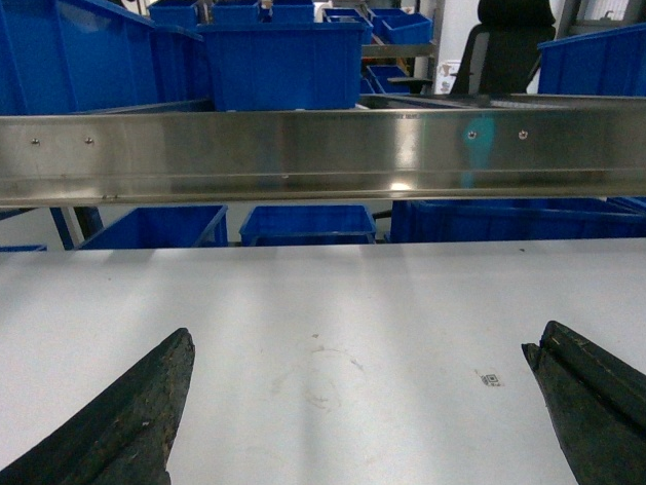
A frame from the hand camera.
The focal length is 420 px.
1. How far is it from the spot at pixel [114, 473] over to the spot at pixel [148, 52] in millimeters?
about 885 millimeters
2. How far is it from the spot at pixel [145, 438] over to the spot at pixel [306, 461] in millimeters?
about 243 millimeters
3. How far is it from the spot at pixel [342, 340] over to the spot at pixel [180, 46] in millimeters?
about 783 millimeters
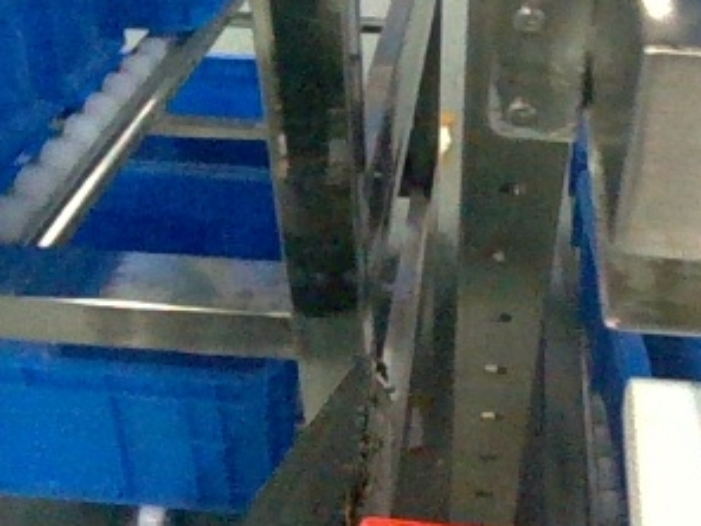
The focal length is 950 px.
4. How far is it from the spot at pixel [344, 3] over to the spot at pixel [496, 271] in millimeters?
about 185 millimeters
5. How far is it from the spot at pixel [188, 304] over to the spot at pixel [685, 233] in millimeters?
about 313 millimeters
6. How far is it from the spot at pixel [275, 309] over to the spot at pixel [238, 306] in millimeters?
about 20 millimeters
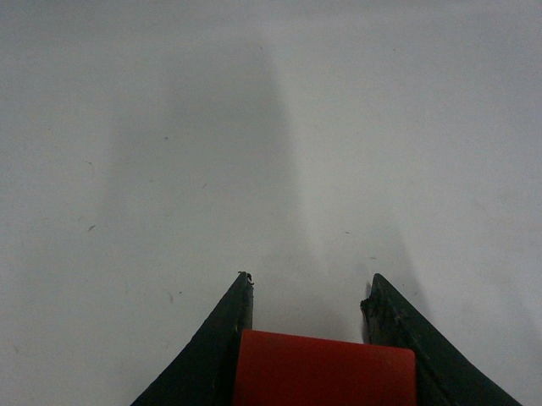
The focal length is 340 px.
7. How far is it from the spot at pixel [529, 172] over to the spot at pixel [62, 281] in millimeters?
about 170 millimeters
8. How far is it from the spot at pixel [461, 170] over to the spot at pixel [166, 184] in millimeters?
about 109 millimeters
9. How far is it from the spot at pixel [270, 271] over to the spot at pixel [456, 390] in millimeters?
about 60 millimeters
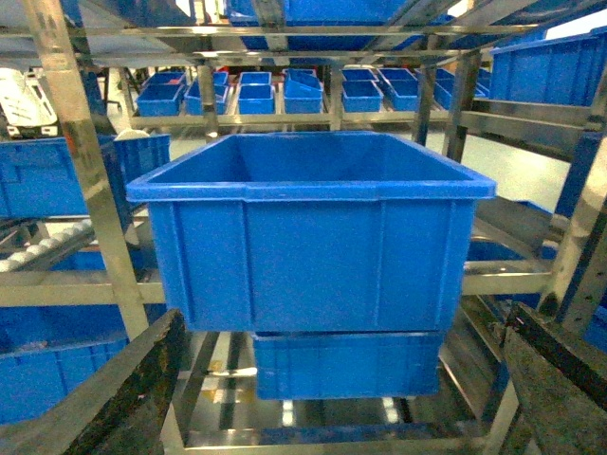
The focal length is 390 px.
10. How far is it from the spot at pixel [563, 63] over to the spot at pixel [485, 439] in millimeters?
about 858 millimeters
11. How far is it from the spot at pixel [439, 242] over to the spot at pixel [153, 153] in millimeters?
about 890 millimeters
12. How far is it from the spot at pixel [348, 235] over to the spot at pixel [386, 265] in millimeters?
about 53 millimeters
